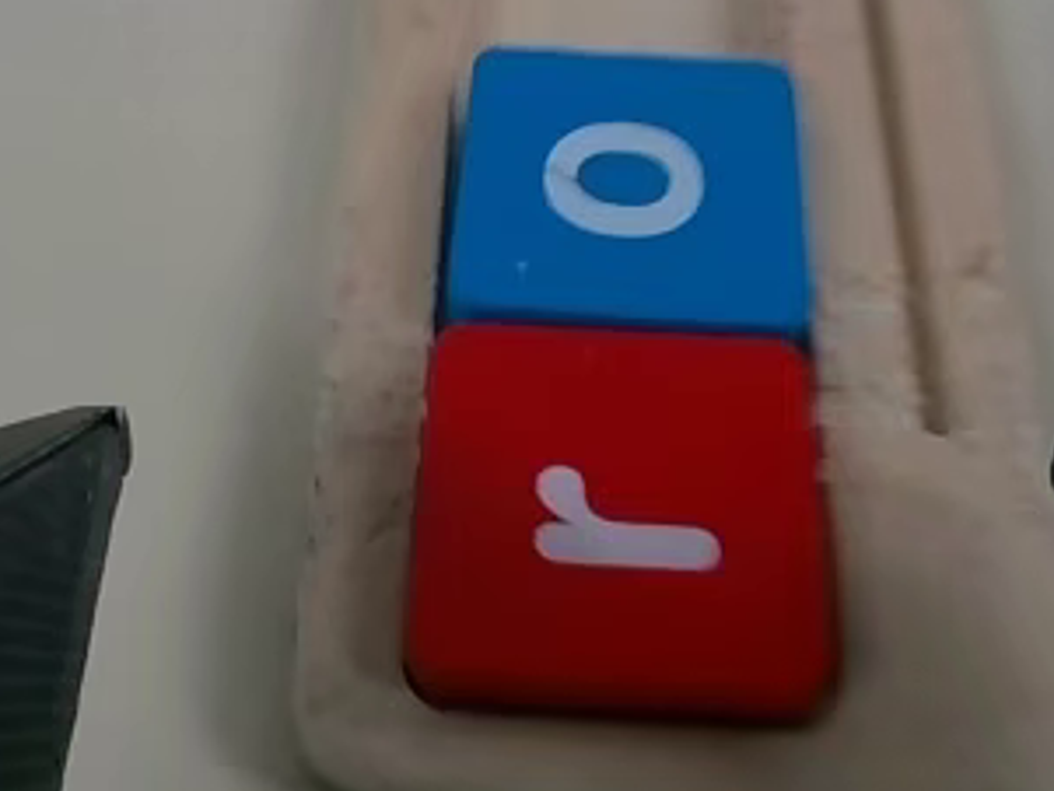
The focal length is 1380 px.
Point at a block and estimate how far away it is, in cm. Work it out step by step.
Position in the image: (621, 523)
Opposite edges: (416, 513), (825, 533)
Size in the image = √((825 - 416)² + (533 - 513)²) = 409 px
Physical size ≈ 3.1 cm
Depth = focal length · physical size / size in the image = 1380 · 3.1 / 409 = 10.5 cm
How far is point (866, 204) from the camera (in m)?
0.131
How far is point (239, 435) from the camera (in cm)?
13.1
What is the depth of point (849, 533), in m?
0.113
